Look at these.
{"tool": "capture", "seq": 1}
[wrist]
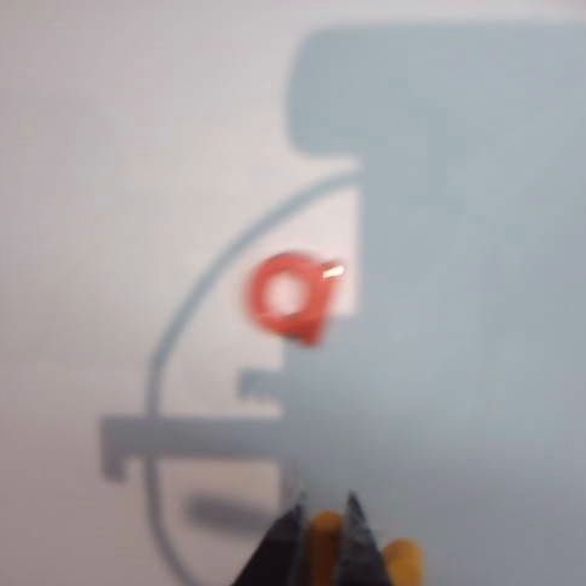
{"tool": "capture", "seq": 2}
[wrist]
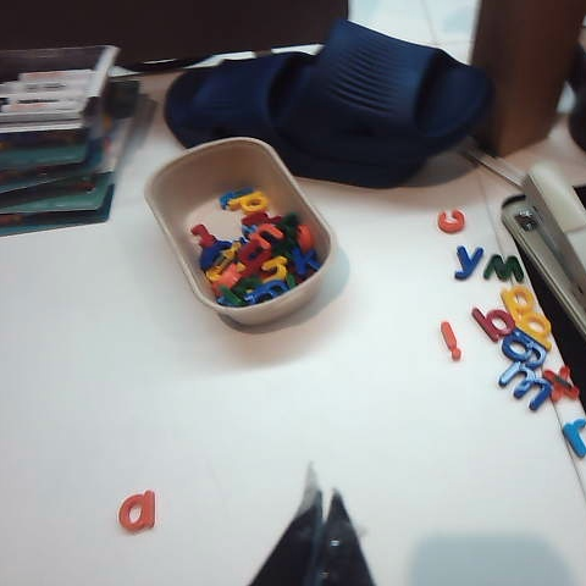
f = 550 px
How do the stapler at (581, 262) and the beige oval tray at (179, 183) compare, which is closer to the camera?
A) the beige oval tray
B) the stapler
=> B
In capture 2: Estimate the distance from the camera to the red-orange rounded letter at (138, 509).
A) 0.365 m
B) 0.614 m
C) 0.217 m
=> A
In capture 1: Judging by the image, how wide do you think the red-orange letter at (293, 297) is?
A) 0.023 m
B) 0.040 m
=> A
